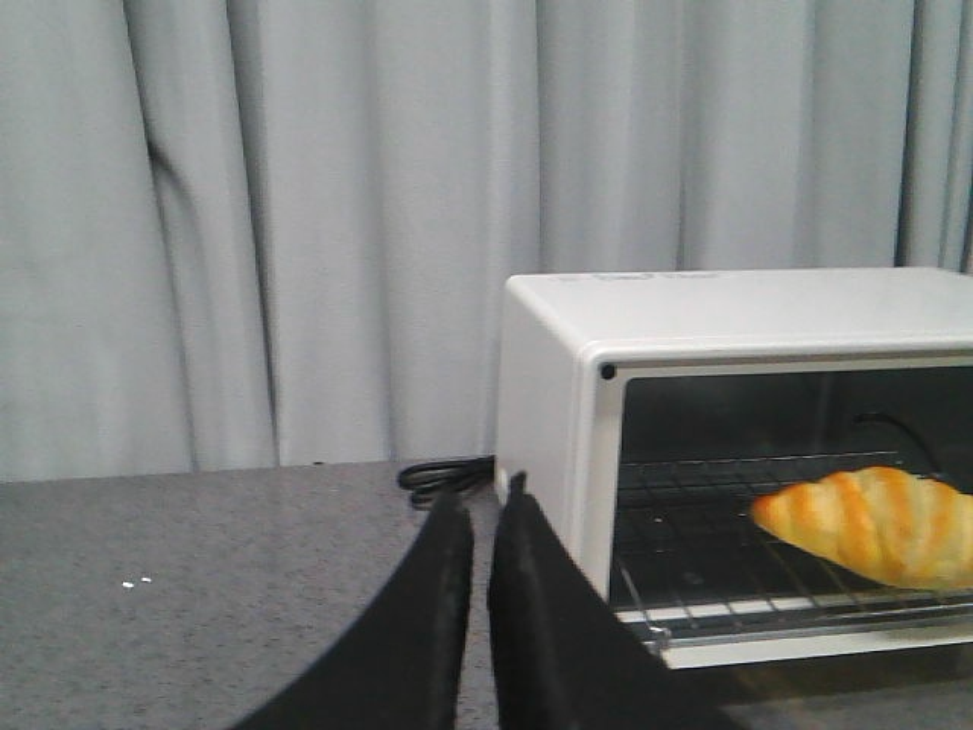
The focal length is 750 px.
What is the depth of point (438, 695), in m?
0.064
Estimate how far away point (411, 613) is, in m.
0.077
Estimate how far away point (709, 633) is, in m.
0.410
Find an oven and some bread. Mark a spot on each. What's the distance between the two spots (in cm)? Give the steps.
Oven: at (788, 345), depth ~ 37.6 cm
Bread: at (893, 525), depth ~ 38.7 cm
Difference in the image plane ~ 10.8 cm
Depth difference = 38.7 - 37.6 = 1.1 cm
Straight-line distance = sqrt(difference in the image plane**2 + depth difference**2) = sqrt(10.8**2 + 1.1**2) = 10.9 cm
